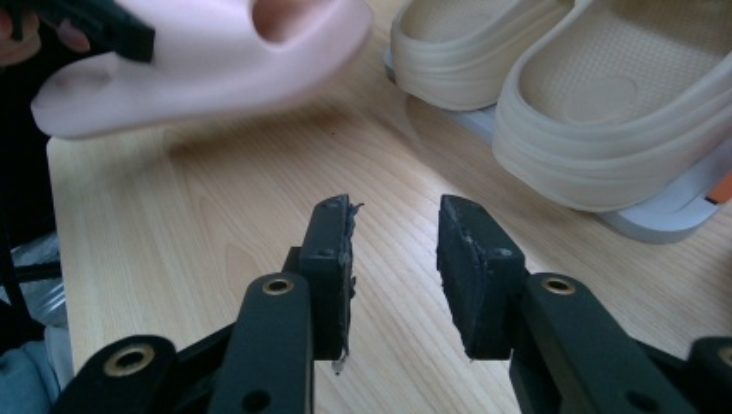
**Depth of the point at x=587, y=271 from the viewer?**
183 mm.

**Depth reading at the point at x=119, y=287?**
273 mm.

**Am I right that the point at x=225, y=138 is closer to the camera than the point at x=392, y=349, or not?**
No.

